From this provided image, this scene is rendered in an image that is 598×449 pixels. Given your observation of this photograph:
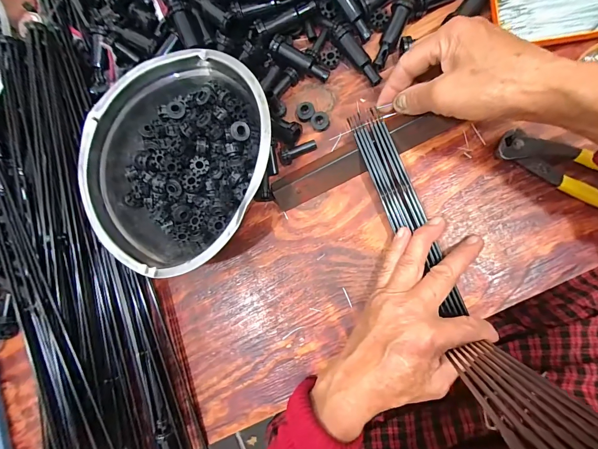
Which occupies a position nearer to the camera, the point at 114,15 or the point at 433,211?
the point at 433,211

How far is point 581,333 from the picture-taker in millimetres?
416

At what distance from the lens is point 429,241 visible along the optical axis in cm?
27.5

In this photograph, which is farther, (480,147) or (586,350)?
(586,350)

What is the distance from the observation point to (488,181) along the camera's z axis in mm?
297

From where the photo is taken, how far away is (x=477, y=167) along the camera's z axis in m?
0.30

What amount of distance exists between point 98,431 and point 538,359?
526 mm

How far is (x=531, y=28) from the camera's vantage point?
0.30 metres

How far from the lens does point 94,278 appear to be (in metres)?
0.32

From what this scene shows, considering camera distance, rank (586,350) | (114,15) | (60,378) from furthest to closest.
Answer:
(586,350) > (114,15) > (60,378)

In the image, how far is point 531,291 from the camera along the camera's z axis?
0.929ft

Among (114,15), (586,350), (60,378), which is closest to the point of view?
(60,378)

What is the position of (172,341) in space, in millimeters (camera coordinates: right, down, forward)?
(-132, 122, 328)

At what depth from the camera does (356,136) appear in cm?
30.0

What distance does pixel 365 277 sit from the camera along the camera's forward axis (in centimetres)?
30.6

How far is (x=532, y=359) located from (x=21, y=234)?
2.054ft

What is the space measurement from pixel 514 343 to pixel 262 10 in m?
0.52

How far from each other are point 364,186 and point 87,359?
1.059 feet

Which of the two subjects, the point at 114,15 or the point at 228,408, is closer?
the point at 228,408

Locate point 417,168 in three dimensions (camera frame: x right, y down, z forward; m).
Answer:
(0.116, -0.055, 0.308)

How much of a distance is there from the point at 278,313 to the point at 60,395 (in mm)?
219

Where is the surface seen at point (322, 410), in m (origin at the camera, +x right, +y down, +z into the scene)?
(0.020, 0.155, 0.261)

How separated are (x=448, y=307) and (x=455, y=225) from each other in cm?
7.7
